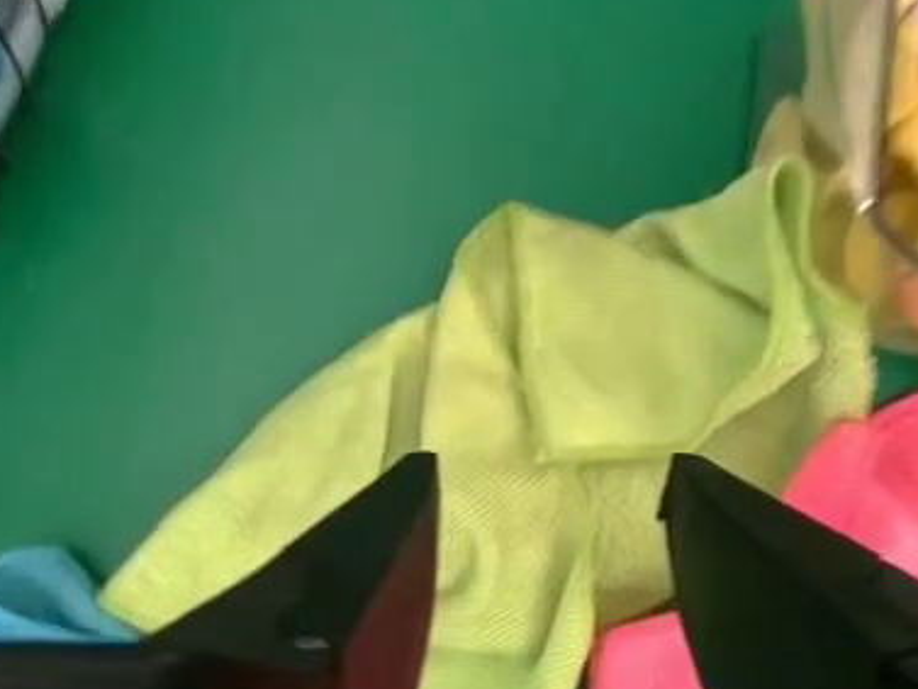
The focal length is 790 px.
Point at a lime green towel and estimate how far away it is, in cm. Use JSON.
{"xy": [609, 349], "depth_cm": 26.1}
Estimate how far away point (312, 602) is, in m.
0.06
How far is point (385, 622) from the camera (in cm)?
7.3
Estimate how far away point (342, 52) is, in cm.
29.6
